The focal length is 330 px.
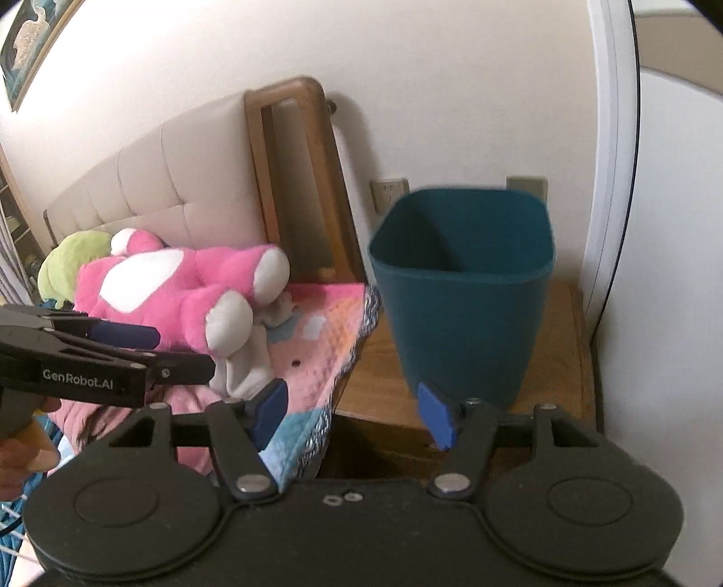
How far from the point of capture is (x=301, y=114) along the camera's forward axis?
1.807 feet

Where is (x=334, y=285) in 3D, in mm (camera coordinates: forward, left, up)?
(775, 42, 45)

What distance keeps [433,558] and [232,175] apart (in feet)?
2.466

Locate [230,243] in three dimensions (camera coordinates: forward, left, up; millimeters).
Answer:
(767, 295, 149)

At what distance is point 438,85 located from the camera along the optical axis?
504 mm

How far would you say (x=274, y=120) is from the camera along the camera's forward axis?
59.7 cm

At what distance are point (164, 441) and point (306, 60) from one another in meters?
0.698

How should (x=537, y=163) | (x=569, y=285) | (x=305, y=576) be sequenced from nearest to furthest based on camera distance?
(x=305, y=576) → (x=537, y=163) → (x=569, y=285)

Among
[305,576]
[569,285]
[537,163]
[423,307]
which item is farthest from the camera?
[569,285]

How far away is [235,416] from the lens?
0.084 meters

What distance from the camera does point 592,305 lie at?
63.1 centimetres

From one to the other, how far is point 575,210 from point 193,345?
79.4 centimetres

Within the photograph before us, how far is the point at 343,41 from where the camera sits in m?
0.486

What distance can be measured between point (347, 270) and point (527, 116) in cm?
49.7

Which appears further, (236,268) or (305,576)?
(236,268)

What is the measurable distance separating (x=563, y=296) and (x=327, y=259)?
0.555 meters

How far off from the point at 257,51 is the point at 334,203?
384 mm

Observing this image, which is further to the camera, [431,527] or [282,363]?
[282,363]

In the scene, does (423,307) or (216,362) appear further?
(216,362)

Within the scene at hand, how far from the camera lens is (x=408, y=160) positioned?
0.640 m

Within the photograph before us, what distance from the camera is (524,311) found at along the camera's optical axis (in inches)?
13.27

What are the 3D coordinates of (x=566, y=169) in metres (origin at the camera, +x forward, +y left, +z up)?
(0.522, -0.421, 0.266)

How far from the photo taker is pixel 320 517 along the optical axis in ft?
0.156
